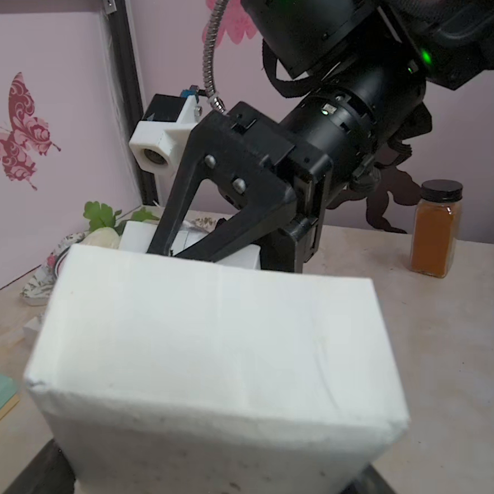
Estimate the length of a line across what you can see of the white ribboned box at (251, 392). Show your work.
Physical span ≈ 6.8 cm
Endpoints: (27, 367), (407, 411)
Span in the image = sqrt((407 - 27)^2 + (411 - 367)^2) = 383 px
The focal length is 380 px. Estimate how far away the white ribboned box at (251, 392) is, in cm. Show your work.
Depth = focal length * physical span / span in the image = 380 * 6.8 / 383 = 6.7 cm
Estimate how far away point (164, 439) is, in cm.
7.0
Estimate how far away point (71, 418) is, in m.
0.07
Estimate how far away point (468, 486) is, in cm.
26.6
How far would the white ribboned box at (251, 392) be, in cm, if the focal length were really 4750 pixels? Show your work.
Depth = focal length * physical span / span in the image = 4750 * 6.8 / 383 = 84.3 cm
